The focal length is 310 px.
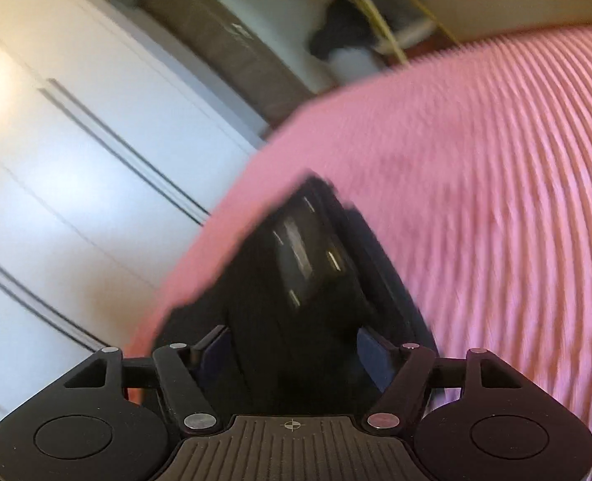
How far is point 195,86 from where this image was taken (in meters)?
1.368

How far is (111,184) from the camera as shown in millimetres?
1208

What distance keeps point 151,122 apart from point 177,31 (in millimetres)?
2213

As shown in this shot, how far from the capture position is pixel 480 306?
17.4 centimetres

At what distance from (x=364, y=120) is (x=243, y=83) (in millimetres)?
2854

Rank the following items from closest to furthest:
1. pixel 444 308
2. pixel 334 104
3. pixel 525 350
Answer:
pixel 525 350
pixel 444 308
pixel 334 104

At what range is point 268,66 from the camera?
2.508 meters

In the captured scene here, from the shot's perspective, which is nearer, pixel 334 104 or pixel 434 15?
pixel 334 104

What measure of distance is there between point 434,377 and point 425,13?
6.000 ft

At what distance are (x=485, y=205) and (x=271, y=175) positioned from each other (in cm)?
43.3

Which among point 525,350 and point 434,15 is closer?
point 525,350

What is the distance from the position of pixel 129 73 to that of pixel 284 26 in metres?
1.384

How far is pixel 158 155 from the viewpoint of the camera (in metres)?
1.312

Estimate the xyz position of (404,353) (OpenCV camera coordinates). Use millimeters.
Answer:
(35, 35, 90)

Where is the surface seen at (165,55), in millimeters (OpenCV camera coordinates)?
(-646, -941, 1266)

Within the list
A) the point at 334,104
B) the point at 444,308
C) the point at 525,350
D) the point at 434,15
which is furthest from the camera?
the point at 434,15

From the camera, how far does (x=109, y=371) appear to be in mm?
68

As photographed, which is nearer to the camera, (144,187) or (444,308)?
(444,308)

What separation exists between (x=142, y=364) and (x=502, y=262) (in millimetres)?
213

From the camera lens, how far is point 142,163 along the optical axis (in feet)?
4.183

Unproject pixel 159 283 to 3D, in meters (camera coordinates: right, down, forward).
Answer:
(-0.639, 0.192, 1.346)

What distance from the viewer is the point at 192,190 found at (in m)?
1.405

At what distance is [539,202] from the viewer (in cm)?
17.7
